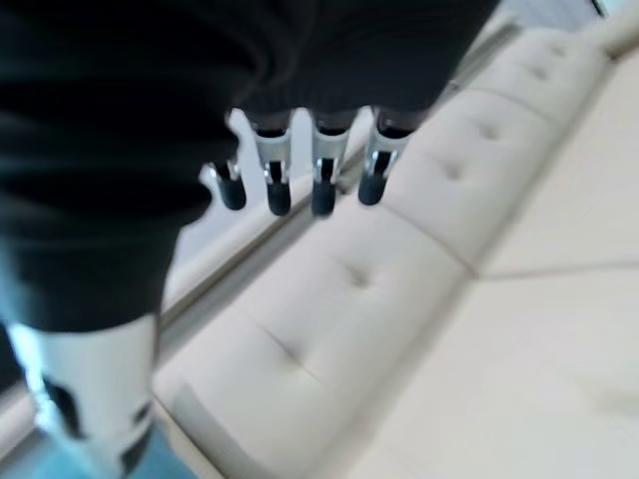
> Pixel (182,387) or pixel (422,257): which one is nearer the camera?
Pixel (182,387).
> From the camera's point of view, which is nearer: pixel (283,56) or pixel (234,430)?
Pixel (283,56).
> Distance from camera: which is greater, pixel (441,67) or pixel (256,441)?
Pixel (256,441).
